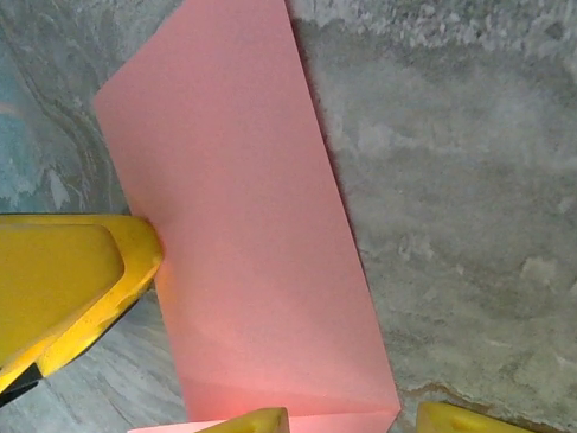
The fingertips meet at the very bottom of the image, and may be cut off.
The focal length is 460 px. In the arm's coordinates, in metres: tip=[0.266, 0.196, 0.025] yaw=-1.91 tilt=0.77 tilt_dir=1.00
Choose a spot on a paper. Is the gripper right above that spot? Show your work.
Paper: pixel (209, 121)
Where the gripper would land: (386, 404)
Gap right in the image ≈ -0.055 m
Gap up in the image ≈ 0.060 m
Image right, in the arm's axes = (cos(yaw), sin(yaw)) = (cos(-1.91), sin(-1.91)) = (-0.333, -0.943)
Image up, in the arm's axes = (-sin(yaw), cos(yaw)) = (0.943, -0.333)
Move = gap right × image right + gap up × image up = -0.055 × (-0.333, -0.943) + 0.060 × (0.943, -0.333) = (0.075, 0.032) m
Target = tip + move = (0.266, 0.196) + (0.075, 0.032) = (0.341, 0.228) m
Length of the move = √(0.075² + 0.032²) = 0.082 m
Lined up (within 0.02 m)? 0.082 ≥ 0.02, so no
